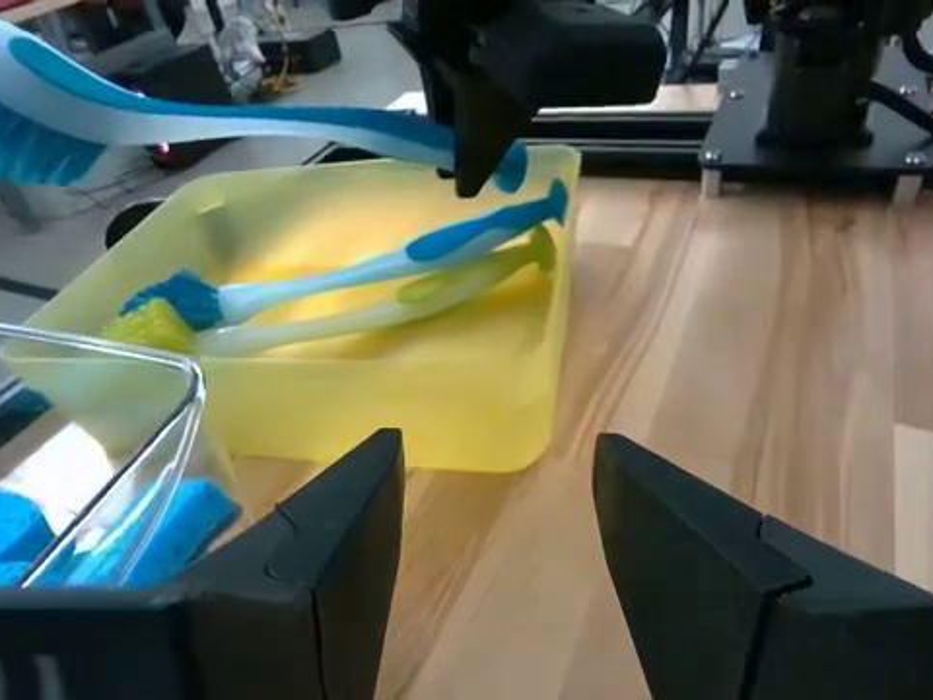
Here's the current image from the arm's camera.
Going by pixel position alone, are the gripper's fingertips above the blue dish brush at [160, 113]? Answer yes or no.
No.
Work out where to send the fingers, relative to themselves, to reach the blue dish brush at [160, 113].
12.1 centimetres to the left, 6.0 centimetres up and 15.6 centimetres forward.
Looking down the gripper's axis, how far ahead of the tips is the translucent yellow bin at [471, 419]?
13.1 centimetres.
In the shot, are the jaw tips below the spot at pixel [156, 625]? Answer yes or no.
No.
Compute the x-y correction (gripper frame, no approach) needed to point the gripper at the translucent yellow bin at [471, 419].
0.3 centimetres to the left and 5.4 centimetres down.
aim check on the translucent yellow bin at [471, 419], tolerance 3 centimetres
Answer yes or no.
No.
